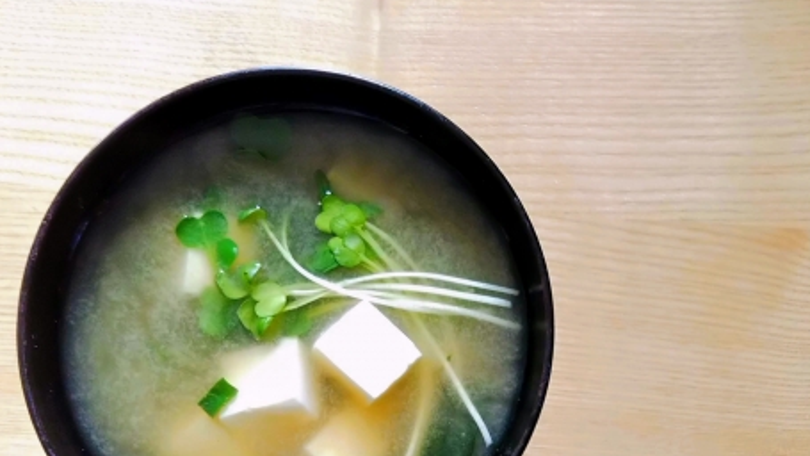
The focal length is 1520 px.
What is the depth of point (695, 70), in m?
0.408
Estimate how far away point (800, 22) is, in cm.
40.9
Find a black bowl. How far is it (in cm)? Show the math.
Pixel: (120, 170)
Edge pixels: (50, 453), (488, 159)
Span in pixels = sqrt((488 - 50)^2 + (453 - 159)^2) = 528 px
Physical span ≈ 12.2 cm
Depth = focal length * physical span / span in pixels = 1520 * 12.2 / 528 = 35.1 cm
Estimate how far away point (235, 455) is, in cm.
36.5
